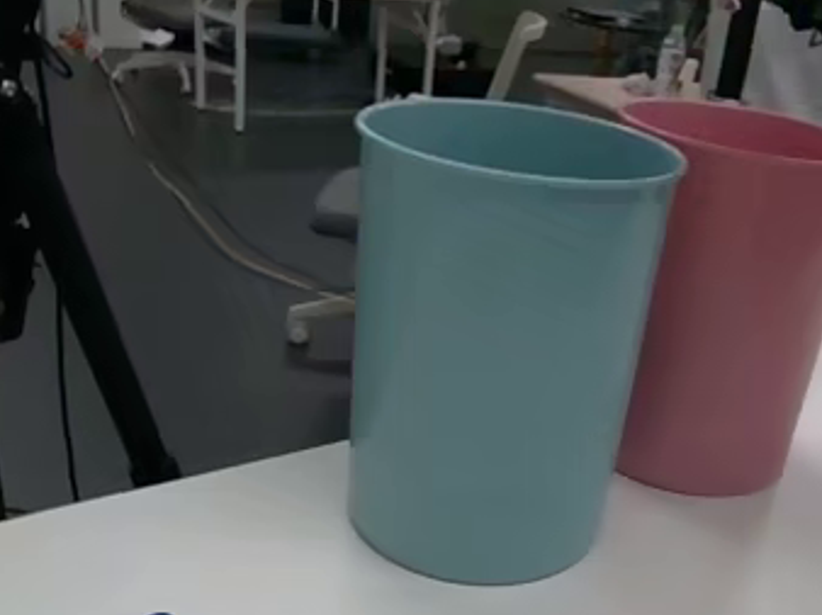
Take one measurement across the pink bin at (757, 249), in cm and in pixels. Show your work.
Real size ≈ 23.0 cm
Edge pixels: (745, 495), (753, 111)
Size in pixels = √((753 − 745)² + (495 − 111)²) = 384 px
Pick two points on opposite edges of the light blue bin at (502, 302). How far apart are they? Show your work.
Real size ≈ 23.9 cm
Edge pixels: (496, 582), (524, 108)
Size in pixels = √((524 − 496)² + (582 − 108)²) = 475 px
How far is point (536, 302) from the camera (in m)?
0.381
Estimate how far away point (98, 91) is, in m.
4.332
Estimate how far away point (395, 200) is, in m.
0.374
